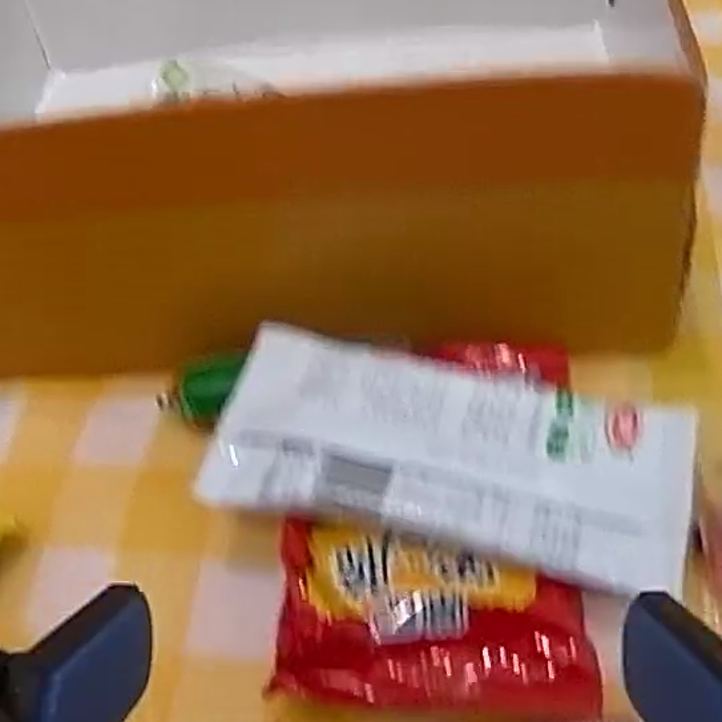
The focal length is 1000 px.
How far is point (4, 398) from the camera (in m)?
0.353
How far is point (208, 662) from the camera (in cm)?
27.8
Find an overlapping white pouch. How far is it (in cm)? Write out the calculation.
Position in the image: (459, 474)
Edge pixels: (224, 413), (693, 510)
Span in pixels = sqrt((693 - 224)**2 + (510 - 413)**2) = 479 px
True span ~ 13.6 cm
Distance = focal length * true span / span in pixels = 1000 * 13.6 / 479 = 28.4 cm
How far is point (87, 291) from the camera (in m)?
0.317
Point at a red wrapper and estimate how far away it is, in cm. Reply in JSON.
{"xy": [432, 633], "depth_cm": 25.7}
